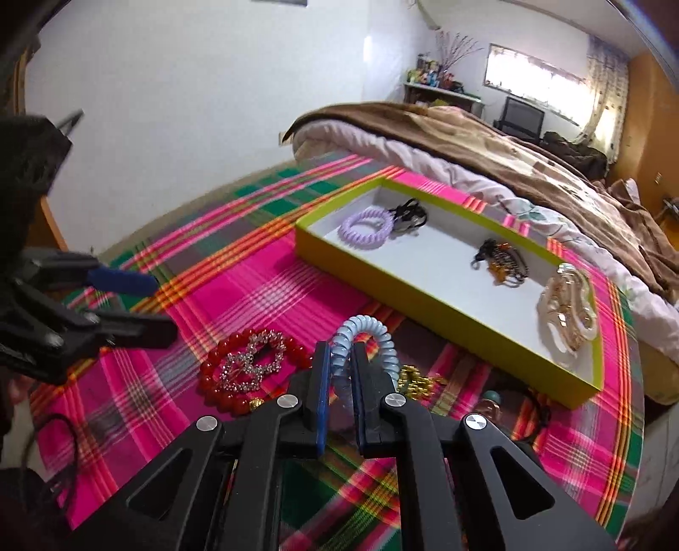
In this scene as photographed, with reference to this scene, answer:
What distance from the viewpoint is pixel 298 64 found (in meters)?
1.14

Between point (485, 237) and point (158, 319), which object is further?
point (485, 237)

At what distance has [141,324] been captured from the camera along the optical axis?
0.326 ft

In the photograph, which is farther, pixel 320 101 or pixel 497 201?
pixel 320 101

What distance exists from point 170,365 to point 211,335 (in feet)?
0.12

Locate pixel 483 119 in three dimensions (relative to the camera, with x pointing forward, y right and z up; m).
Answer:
(1.965, 1.488, 1.685)

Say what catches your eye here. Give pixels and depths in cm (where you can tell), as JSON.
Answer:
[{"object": "shallow yellow-walled tray", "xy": [446, 322], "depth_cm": 16.3}, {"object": "rhinestone clip", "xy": [250, 366], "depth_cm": 14.3}, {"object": "red bead bracelet", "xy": [220, 373]}, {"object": "lilac coil tie", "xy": [365, 230]}]

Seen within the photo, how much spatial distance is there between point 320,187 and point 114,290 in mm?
276

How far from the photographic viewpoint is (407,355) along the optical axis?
165 mm

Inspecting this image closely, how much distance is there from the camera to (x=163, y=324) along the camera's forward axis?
0.357 feet

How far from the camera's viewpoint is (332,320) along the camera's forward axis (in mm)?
184

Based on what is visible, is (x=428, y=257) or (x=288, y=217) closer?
(x=428, y=257)

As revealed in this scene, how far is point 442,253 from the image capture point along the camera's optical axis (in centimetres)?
24.1

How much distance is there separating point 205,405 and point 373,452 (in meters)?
0.11

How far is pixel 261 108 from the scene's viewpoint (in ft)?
3.89

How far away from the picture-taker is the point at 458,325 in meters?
0.16

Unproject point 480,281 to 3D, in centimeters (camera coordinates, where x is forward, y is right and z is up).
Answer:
(21.5, 13.2, 0.3)

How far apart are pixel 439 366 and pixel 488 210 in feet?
0.92
